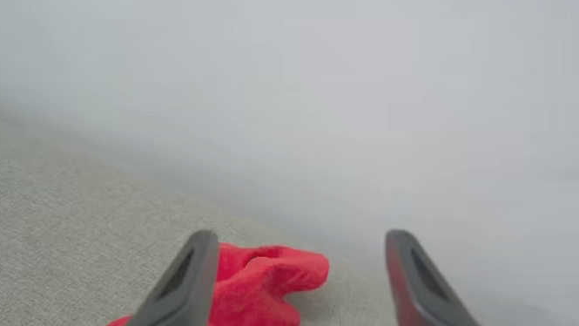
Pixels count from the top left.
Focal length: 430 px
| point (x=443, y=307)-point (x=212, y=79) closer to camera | Point (x=443, y=307). |
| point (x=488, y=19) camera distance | 38 cm. |
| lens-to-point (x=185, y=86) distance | 55 cm. |
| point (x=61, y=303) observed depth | 27 cm. |
